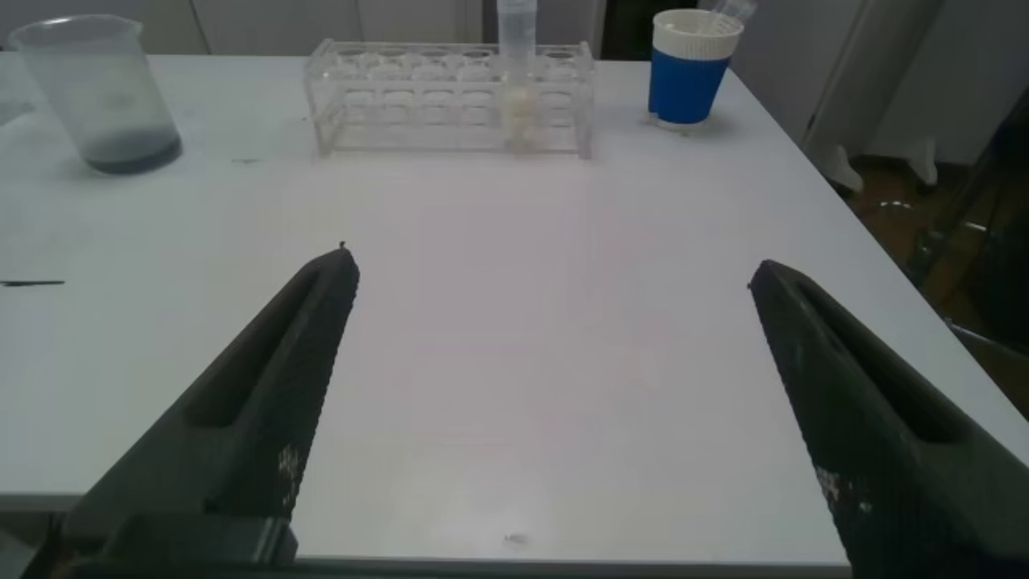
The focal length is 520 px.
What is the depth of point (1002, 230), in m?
1.21
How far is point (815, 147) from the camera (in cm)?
156.9
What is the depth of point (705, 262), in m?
0.35
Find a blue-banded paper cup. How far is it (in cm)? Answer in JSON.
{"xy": [695, 32], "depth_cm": 47.5}
